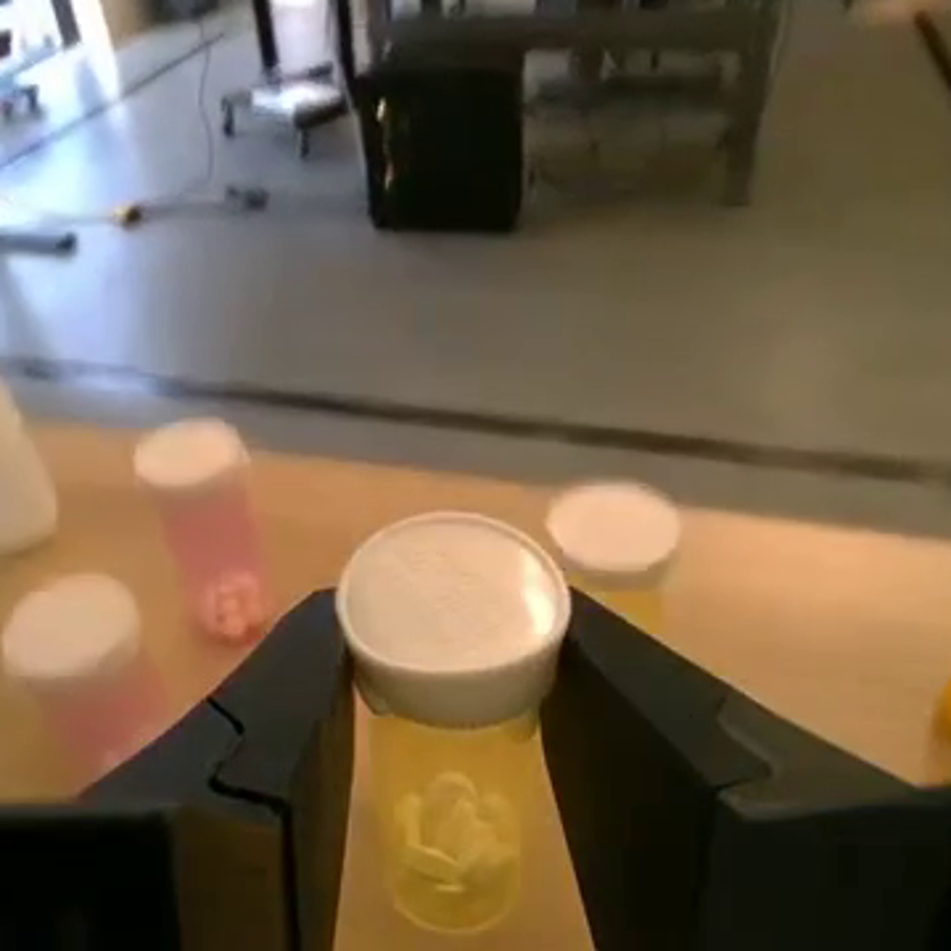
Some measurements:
<question>Do you know how wide the white cap @ (453, 590) is? Answer in a sentence.</question>
<answer>I'd say 0.9 in.</answer>
<question>How far off is the white cap @ (453, 590) from the pale yellow bottle @ (611, 519)? Tell me briefly.</question>
<answer>Somewhere around 3.6 in.</answer>
